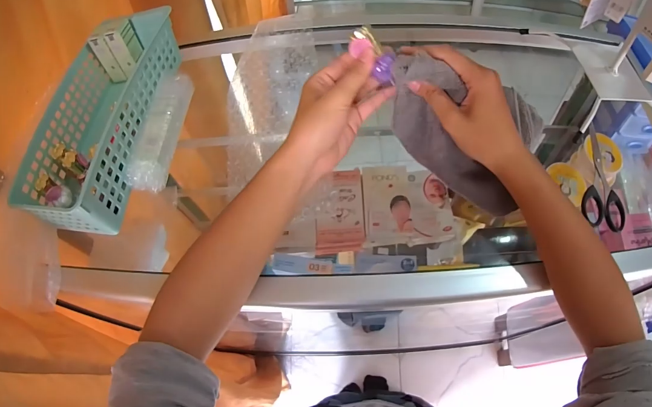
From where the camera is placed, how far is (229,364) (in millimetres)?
1033

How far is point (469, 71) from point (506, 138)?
63 millimetres

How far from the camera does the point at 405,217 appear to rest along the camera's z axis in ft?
1.774

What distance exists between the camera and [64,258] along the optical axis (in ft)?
1.828

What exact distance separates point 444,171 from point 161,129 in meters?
0.299

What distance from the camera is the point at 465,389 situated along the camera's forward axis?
111.4 centimetres

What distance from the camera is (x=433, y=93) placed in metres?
0.299

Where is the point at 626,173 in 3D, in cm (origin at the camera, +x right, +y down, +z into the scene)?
(53.7, -5.2, 50.4)

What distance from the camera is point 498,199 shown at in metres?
0.318

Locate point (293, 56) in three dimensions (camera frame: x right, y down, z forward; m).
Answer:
(-0.043, -0.187, 0.448)

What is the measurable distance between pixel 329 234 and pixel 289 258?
0.153 metres

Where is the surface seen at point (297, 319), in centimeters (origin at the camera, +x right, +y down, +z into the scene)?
(-10.8, 43.2, 133.1)

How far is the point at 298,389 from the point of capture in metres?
1.197

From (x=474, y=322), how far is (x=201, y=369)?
3.894ft

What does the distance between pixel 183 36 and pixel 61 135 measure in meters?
0.371

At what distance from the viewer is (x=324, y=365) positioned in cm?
123.6

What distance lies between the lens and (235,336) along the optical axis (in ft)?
3.624
